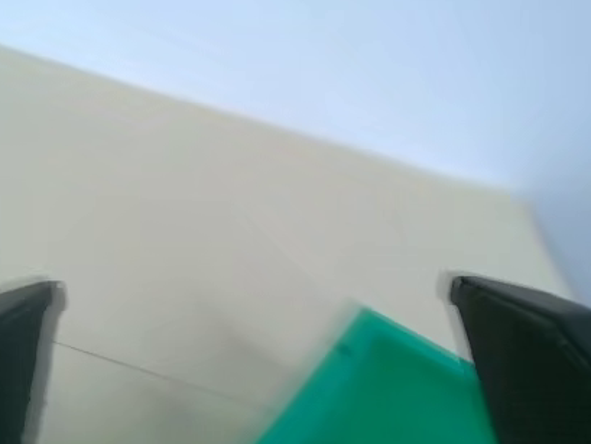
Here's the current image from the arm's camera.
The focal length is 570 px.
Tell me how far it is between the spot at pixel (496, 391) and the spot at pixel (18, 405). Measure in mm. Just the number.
71
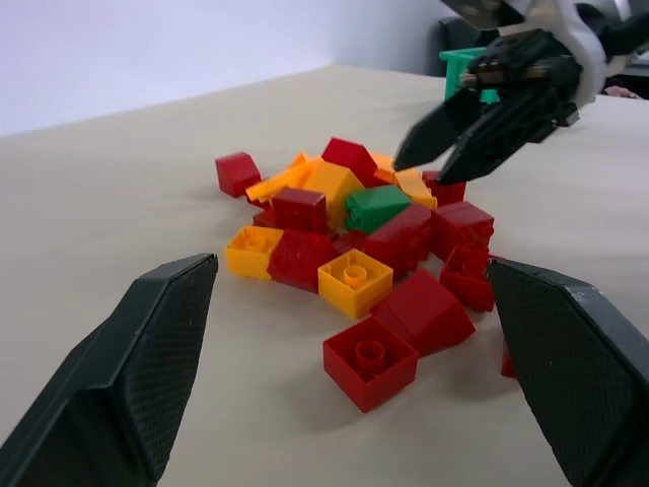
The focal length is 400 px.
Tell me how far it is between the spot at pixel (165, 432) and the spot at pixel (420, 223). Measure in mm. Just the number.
212
